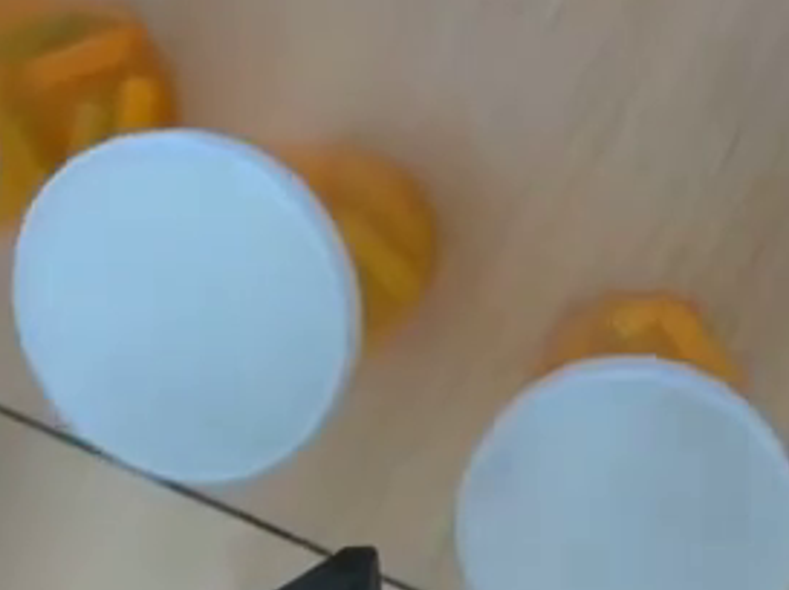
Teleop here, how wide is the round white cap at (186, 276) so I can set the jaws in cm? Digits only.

4.5

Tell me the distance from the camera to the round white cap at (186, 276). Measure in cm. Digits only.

11.7

